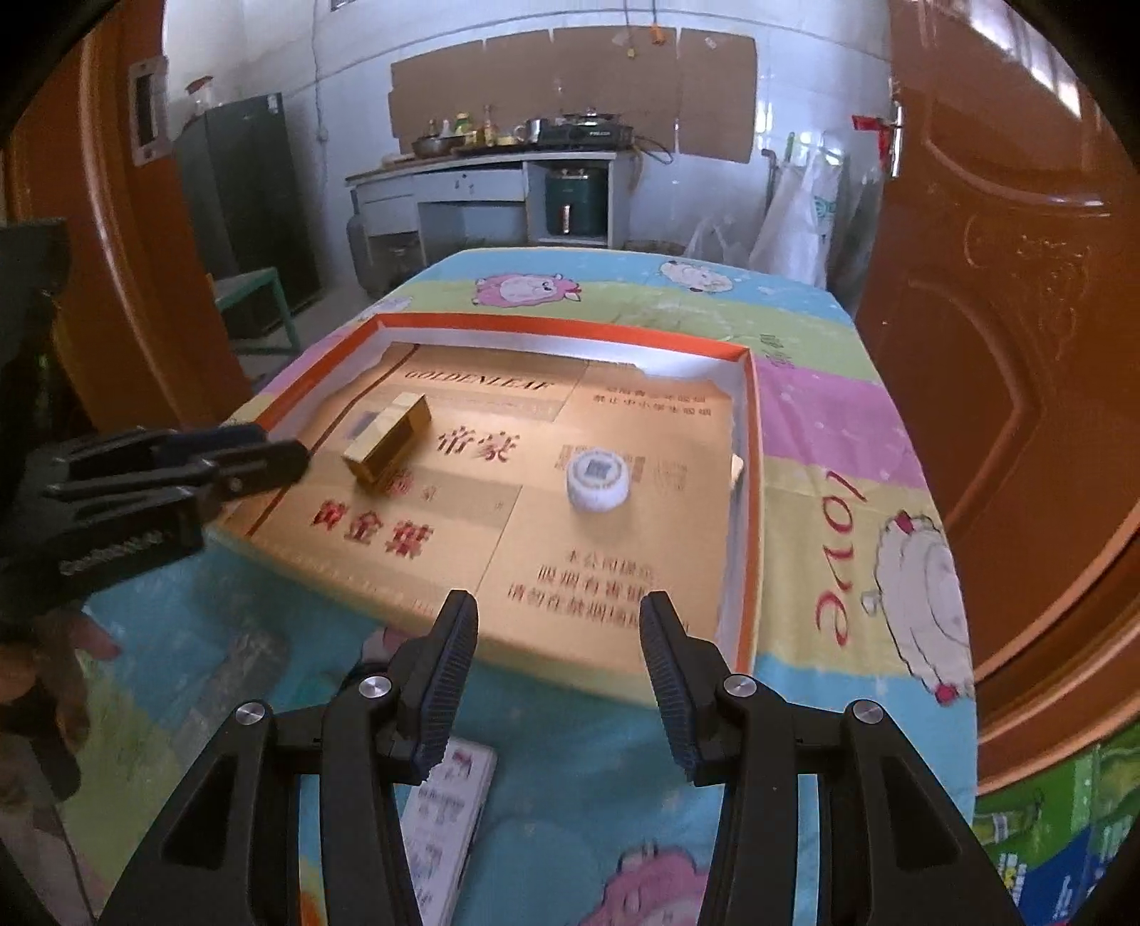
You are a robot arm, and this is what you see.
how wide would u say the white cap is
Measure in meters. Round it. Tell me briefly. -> To fit around the white cap, the fingers should spread 0.03 m.
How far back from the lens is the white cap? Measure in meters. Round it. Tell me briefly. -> The camera is separated from the white cap by 0.21 m.
